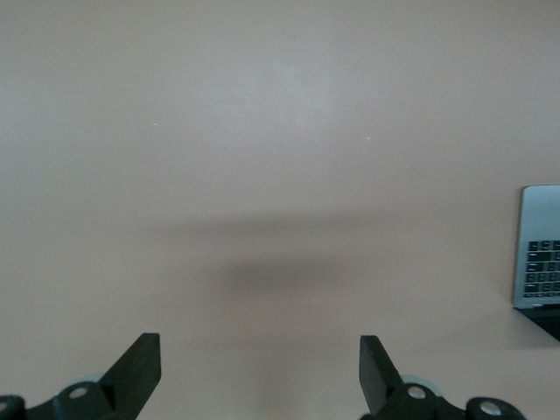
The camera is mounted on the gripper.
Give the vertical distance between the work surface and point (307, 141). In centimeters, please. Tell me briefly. Measured up from the work surface, point (307, 141) is at 0.0 cm.
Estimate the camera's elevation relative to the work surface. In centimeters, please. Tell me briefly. The camera is 53.6 cm above the work surface.
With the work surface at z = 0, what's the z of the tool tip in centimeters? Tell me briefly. The fingertips are 38.5 cm off the work surface.
